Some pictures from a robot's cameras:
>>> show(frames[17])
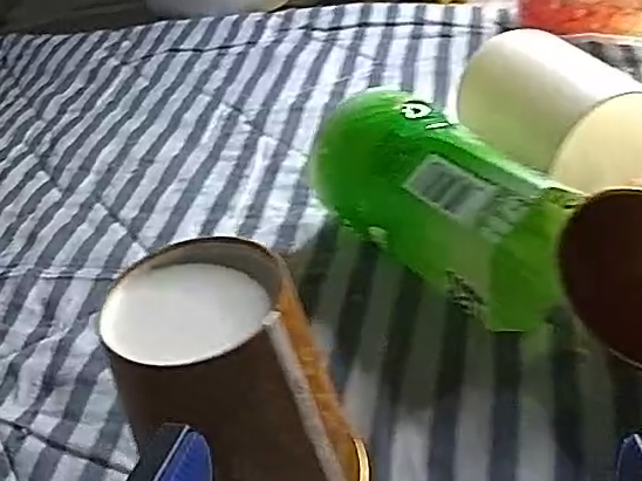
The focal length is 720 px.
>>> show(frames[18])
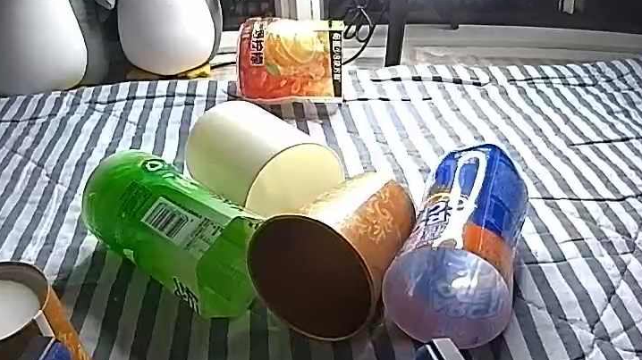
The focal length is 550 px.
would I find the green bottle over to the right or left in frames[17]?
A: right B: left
A

